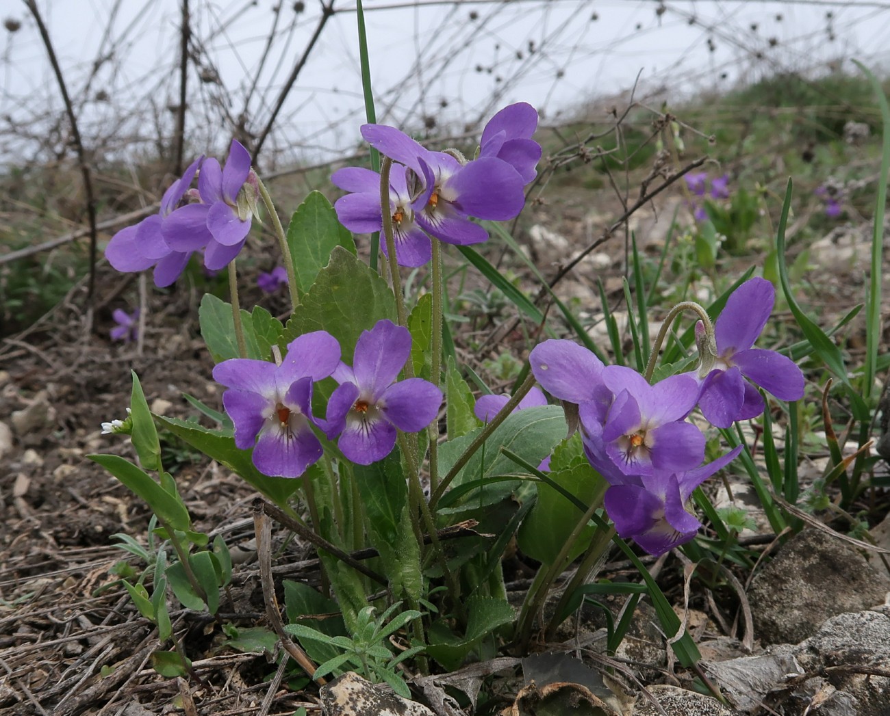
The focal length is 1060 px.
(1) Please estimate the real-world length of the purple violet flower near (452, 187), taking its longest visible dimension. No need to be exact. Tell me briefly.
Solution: I'd put the purple violet flower near (452, 187) at 25 mm.
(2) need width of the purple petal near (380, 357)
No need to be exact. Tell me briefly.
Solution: About 11 mm.
